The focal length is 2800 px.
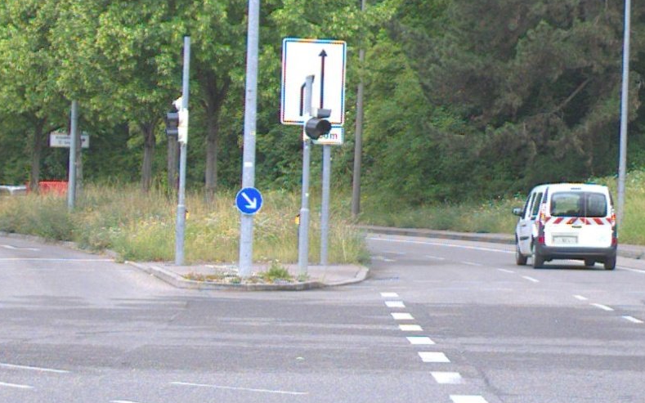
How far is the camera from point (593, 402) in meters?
20.4

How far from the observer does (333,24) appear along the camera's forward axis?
61783 mm

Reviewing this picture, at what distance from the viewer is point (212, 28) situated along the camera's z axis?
201 ft

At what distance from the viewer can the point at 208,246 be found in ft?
172

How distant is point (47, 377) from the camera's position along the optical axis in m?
22.3

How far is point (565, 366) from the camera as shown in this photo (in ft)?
82.3

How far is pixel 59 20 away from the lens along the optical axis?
77.2 m

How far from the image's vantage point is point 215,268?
46.3 m

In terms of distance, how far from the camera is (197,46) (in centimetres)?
6110
